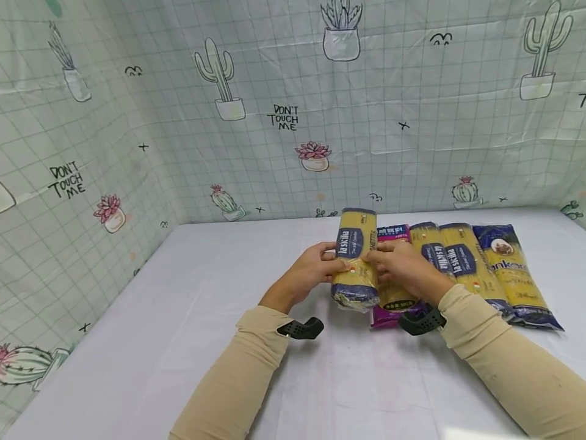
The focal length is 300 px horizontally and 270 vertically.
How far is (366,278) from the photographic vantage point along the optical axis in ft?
1.520

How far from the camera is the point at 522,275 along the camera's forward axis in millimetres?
496

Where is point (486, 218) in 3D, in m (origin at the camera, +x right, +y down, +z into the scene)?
(0.491, -0.005, 0.724)

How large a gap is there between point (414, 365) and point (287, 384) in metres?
0.186

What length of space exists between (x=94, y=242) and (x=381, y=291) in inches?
20.34

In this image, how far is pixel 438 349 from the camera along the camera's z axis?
1.436 feet

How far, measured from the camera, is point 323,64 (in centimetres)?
57.1

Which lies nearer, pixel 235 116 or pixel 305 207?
pixel 235 116

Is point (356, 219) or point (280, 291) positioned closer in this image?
point (280, 291)

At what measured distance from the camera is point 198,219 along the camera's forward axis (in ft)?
2.829

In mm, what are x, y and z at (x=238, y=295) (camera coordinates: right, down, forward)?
(-109, 170, 606)

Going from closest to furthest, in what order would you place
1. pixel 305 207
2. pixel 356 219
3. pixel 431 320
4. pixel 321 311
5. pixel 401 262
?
pixel 431 320 < pixel 401 262 < pixel 321 311 < pixel 356 219 < pixel 305 207

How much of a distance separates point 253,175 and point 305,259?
0.352 m

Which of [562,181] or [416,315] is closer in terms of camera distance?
[416,315]

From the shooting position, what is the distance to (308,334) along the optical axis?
1.423ft

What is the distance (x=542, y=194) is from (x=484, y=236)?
22.1cm

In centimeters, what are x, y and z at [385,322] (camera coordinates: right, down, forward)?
(14.9, 18.3, 46.8)

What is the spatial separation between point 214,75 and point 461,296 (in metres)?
0.617

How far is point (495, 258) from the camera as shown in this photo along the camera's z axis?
1.777ft

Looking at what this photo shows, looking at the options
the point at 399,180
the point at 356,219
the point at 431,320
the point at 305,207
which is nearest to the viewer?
the point at 431,320

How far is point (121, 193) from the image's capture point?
0.632 meters

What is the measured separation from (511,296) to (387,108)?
1.480ft

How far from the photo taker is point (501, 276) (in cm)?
50.0
